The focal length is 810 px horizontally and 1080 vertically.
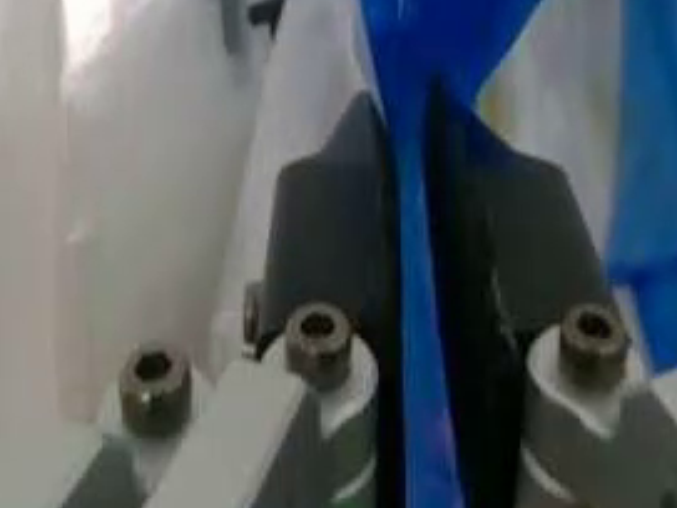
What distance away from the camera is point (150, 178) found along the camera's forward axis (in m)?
0.245

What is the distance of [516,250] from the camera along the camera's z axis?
0.101 m

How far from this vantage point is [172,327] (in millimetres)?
266

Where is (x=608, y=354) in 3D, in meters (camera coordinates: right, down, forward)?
(0.028, 0.008, 0.085)

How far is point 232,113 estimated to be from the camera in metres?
0.250

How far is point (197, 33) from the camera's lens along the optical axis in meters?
0.239

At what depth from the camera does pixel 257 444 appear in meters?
0.075

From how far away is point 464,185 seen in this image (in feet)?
0.369

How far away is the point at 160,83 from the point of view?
0.783 feet

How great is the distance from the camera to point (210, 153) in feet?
0.825
